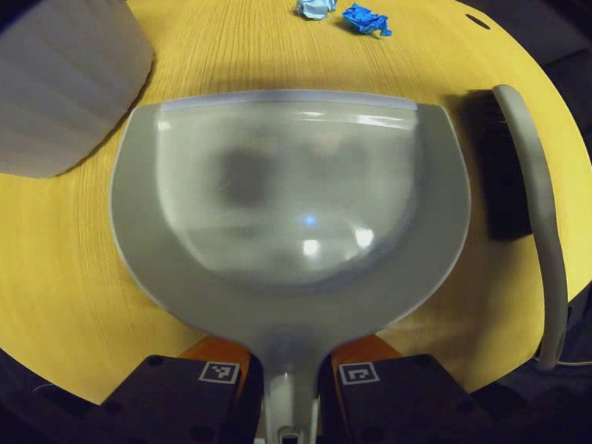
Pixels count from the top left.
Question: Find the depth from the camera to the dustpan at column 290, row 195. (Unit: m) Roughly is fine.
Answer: It's about 0.15 metres away.

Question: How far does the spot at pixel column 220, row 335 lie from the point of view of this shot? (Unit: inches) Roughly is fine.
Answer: Around 4 inches.

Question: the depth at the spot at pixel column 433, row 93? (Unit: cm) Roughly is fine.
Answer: 17 centimetres or so.

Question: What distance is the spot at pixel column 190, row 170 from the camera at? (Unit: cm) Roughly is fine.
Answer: Around 15 centimetres.

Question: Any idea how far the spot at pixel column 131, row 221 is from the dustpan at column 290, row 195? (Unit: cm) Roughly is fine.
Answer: Somewhere around 10 centimetres.

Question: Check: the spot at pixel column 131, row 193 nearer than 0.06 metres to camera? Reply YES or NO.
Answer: NO

